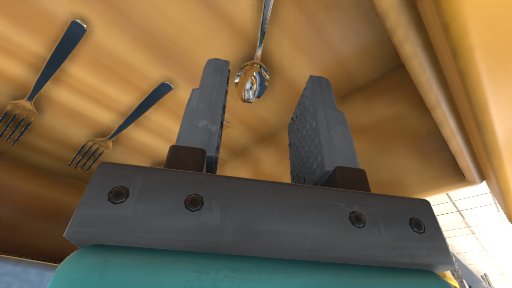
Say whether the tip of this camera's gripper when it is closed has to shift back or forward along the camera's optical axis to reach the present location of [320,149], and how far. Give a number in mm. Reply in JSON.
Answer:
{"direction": "back", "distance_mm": 37}

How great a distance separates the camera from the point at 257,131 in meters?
0.279

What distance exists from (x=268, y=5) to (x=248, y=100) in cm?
8.5

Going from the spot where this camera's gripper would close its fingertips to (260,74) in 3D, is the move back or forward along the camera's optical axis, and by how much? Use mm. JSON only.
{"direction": "forward", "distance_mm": 85}

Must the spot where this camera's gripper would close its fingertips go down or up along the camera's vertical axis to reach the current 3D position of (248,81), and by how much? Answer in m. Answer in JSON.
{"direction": "up", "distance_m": 0.031}

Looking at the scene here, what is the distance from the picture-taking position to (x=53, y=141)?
1.001 feet

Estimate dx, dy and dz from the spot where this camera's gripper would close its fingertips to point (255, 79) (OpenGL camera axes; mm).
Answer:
(-4, 33, -91)

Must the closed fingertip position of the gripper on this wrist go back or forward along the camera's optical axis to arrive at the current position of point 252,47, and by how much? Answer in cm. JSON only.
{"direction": "forward", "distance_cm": 6.9}

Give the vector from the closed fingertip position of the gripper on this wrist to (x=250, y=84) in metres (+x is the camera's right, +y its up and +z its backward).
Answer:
(-0.008, 0.029, -0.094)

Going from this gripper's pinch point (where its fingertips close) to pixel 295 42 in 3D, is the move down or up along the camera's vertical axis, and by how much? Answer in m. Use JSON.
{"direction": "up", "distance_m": 0.054}

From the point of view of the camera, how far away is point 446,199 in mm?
1616

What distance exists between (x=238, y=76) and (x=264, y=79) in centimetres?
2.2

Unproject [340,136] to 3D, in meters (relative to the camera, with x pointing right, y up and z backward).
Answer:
(0.032, 0.003, -0.094)

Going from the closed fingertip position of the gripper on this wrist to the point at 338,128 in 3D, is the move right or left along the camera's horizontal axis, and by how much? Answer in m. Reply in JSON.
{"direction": "right", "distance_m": 0.028}

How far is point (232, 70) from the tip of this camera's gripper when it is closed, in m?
0.098

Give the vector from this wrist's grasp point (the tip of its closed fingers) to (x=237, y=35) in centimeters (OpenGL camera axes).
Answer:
(-1.7, 5.8, -6.1)

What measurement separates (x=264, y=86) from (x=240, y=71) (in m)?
0.025

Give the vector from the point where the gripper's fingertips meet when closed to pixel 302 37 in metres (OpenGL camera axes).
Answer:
(0.032, 0.057, -0.061)

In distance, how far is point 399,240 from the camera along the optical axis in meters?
0.066

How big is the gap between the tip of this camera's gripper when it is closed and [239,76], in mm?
91
